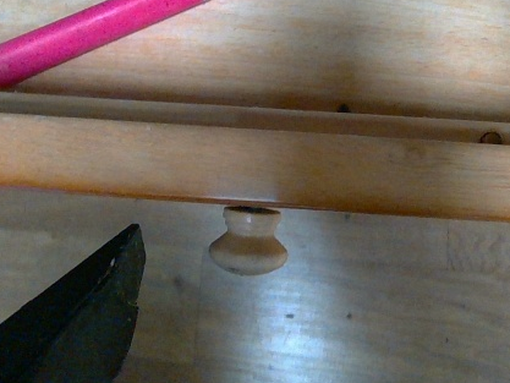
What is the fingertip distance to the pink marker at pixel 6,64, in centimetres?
17 cm

